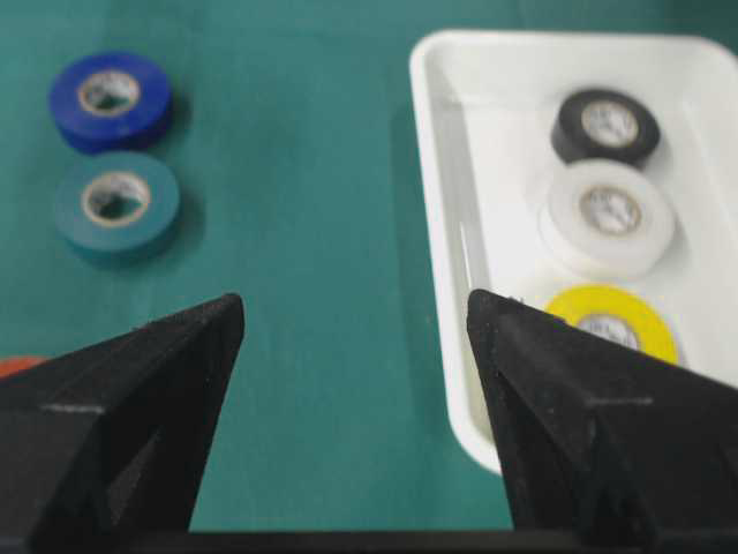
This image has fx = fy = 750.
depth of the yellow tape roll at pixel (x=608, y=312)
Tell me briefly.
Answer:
Roughly 0.406 m.
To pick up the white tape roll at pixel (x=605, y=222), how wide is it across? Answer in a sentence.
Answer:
I'd estimate 0.075 m.
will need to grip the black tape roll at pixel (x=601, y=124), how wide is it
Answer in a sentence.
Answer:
I'd say 0.069 m.
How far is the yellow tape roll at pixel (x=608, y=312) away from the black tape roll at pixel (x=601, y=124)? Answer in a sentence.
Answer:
I get 0.145 m.
